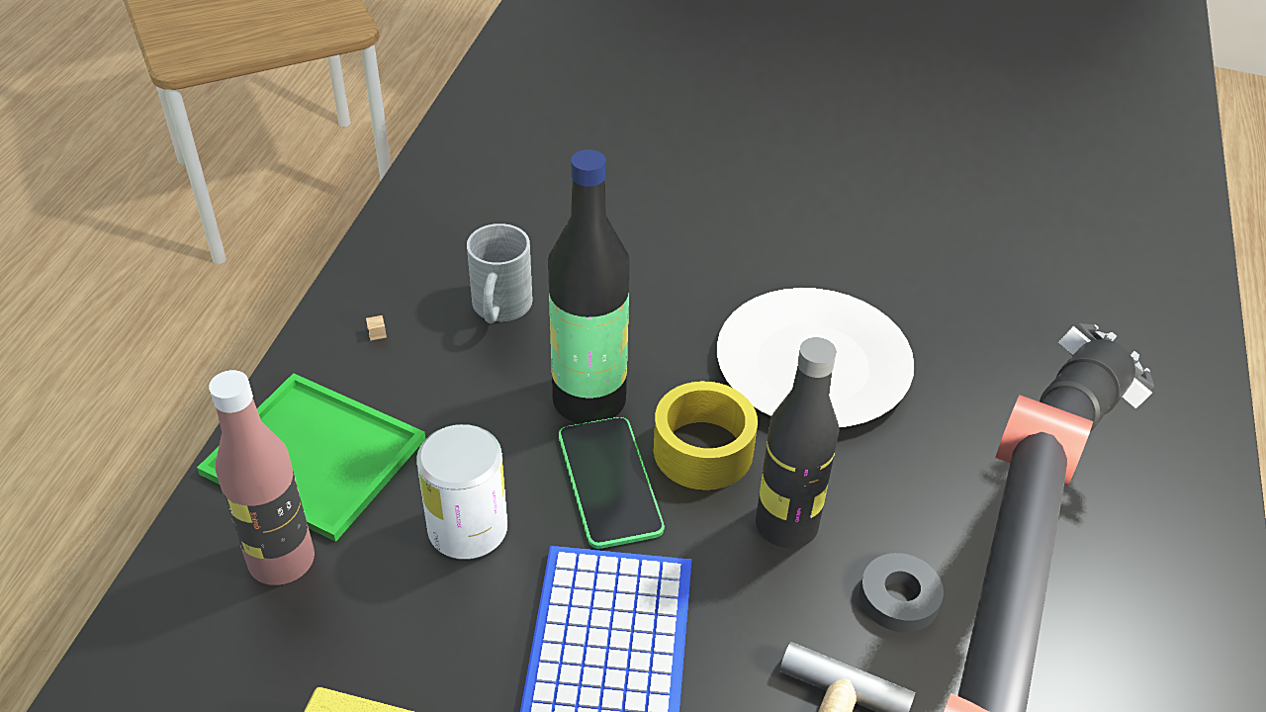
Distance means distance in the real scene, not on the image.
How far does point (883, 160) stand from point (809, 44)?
0.917ft

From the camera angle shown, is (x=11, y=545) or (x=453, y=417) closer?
(x=453, y=417)

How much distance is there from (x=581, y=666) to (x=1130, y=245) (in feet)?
2.818

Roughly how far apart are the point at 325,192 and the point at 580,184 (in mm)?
1887

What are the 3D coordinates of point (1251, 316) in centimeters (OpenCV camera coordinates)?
(128.9, -8.1, 261.9)

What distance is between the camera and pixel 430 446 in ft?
3.617

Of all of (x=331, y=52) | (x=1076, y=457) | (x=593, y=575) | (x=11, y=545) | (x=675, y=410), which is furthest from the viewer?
(x=331, y=52)

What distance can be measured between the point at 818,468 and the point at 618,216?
525 millimetres

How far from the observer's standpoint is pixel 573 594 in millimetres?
1108

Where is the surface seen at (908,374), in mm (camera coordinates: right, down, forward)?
(286, 19, 1307)

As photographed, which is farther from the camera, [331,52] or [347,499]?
[331,52]

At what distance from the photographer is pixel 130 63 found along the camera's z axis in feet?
10.477

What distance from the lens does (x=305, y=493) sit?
3.928ft

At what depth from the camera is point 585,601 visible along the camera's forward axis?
3.618ft

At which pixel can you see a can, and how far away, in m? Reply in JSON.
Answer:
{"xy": [463, 490], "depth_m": 1.077}

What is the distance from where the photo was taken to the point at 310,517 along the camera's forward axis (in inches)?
45.99

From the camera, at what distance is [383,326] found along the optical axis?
1.340 metres

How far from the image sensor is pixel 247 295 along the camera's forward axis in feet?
8.526
